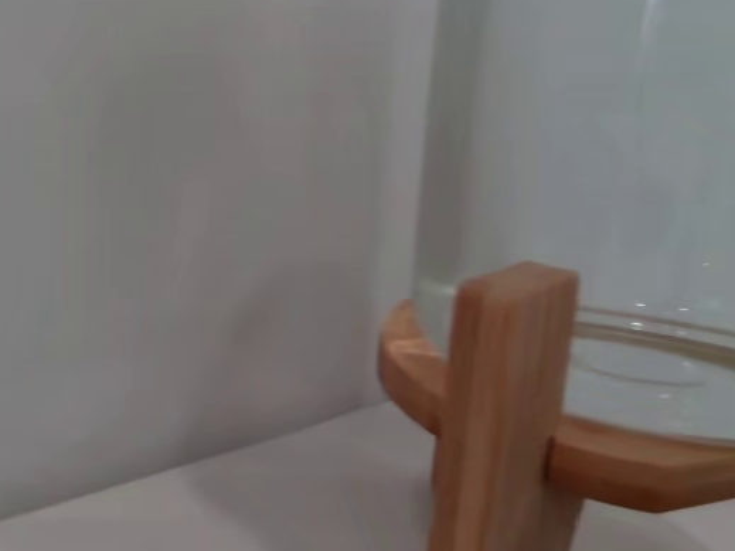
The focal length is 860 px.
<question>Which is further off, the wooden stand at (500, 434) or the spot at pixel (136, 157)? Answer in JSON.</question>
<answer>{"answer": "spot at pixel (136, 157)"}</answer>
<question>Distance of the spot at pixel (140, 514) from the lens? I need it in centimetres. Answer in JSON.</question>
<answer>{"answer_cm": 34.5}</answer>
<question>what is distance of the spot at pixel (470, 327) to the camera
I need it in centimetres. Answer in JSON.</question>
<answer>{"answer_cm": 17.8}</answer>
